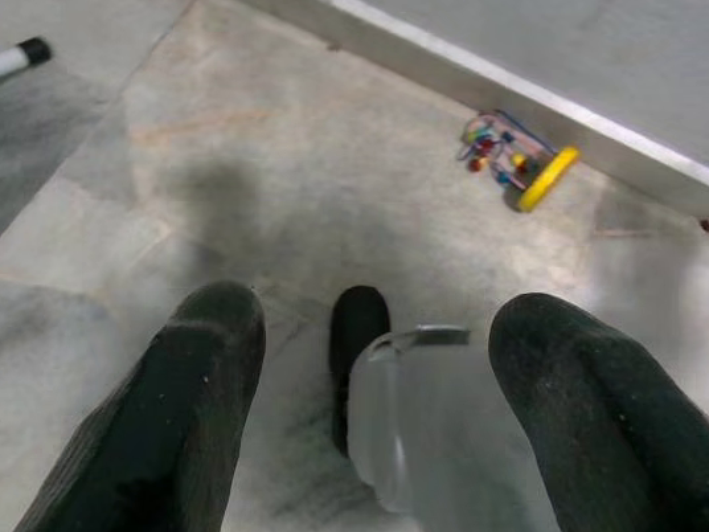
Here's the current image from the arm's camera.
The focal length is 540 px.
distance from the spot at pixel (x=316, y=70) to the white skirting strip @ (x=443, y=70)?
15 centimetres
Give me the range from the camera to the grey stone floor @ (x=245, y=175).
64 centimetres
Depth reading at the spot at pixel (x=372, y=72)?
65 centimetres
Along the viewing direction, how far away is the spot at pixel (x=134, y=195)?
64 centimetres
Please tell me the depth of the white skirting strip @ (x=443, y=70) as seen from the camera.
60 centimetres
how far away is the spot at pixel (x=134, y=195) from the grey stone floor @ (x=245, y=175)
13 centimetres
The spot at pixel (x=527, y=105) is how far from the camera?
59 centimetres
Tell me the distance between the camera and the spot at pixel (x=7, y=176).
63 centimetres
